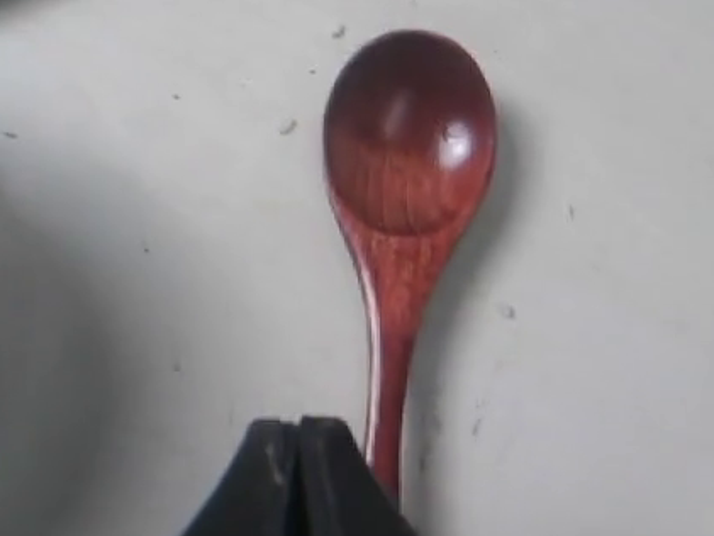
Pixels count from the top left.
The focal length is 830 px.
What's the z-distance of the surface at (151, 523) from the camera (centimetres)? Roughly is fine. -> 17 centimetres.
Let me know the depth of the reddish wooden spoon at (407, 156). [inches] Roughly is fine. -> 7 inches.
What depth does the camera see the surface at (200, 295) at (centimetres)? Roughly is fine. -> 19 centimetres.
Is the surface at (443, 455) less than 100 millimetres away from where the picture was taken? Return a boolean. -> False
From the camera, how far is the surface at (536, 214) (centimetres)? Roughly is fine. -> 20 centimetres.
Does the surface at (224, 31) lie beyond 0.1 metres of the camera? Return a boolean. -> True
